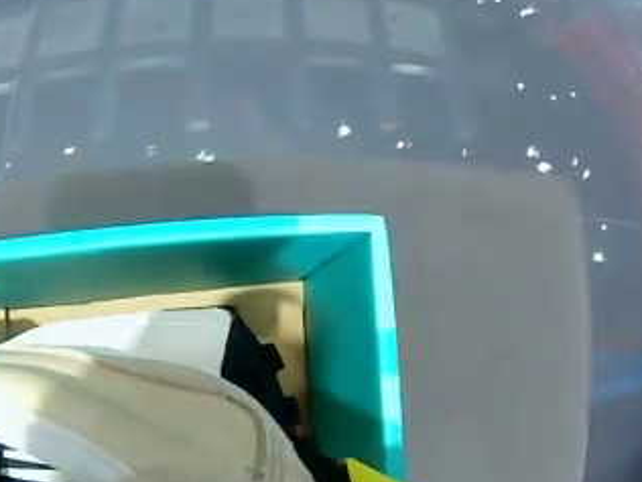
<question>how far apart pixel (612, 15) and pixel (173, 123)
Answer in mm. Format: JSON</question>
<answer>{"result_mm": 653}</answer>
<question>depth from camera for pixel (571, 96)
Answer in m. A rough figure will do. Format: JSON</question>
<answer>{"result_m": 0.41}</answer>
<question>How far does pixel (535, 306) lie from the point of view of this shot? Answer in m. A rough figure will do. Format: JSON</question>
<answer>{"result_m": 0.35}</answer>
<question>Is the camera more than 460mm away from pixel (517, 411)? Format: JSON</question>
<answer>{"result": false}</answer>
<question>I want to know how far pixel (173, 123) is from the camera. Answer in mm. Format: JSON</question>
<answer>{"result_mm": 299}</answer>
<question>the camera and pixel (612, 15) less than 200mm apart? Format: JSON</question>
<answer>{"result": false}</answer>
